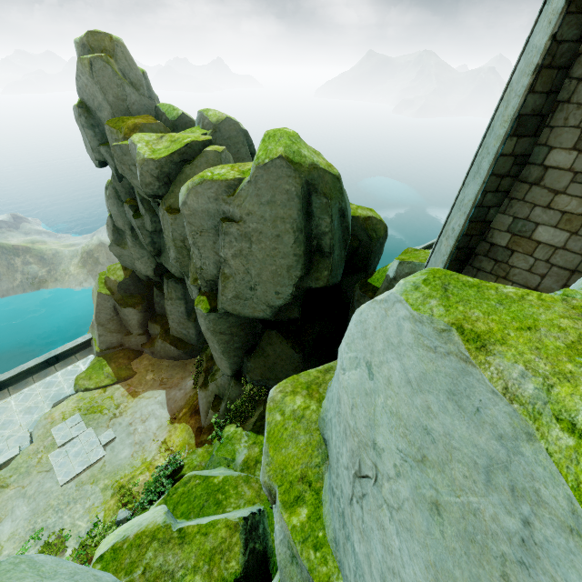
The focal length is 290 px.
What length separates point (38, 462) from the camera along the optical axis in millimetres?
17234

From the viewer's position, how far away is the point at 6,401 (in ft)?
68.7

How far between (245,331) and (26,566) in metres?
7.69

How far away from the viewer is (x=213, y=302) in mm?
10281

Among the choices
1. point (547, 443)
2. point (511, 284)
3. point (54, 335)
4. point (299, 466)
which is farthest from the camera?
point (54, 335)

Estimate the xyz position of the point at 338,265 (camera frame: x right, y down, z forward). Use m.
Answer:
(1.59, -0.83, 9.66)

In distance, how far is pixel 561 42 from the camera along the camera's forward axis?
494cm

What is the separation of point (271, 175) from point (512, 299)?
6.22 metres

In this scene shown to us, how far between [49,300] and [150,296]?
37.0 meters

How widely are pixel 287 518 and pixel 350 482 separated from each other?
146cm

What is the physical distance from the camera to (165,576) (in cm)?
572

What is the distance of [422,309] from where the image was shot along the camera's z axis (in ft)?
10.9

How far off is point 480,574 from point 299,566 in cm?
272

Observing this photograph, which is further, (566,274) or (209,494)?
(209,494)

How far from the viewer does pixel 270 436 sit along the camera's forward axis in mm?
5238

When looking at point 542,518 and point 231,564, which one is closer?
point 542,518

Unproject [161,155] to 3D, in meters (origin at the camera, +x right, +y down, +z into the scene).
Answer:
(-5.14, -5.39, 11.54)

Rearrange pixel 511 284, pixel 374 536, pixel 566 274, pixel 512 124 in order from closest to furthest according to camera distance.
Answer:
pixel 374 536, pixel 512 124, pixel 566 274, pixel 511 284

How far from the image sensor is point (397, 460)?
2873 millimetres

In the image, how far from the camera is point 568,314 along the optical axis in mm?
2941

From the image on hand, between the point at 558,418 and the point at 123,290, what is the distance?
25.7m

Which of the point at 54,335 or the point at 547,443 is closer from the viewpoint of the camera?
the point at 547,443

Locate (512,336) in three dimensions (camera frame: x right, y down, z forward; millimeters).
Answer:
(2081, 432, 2734)
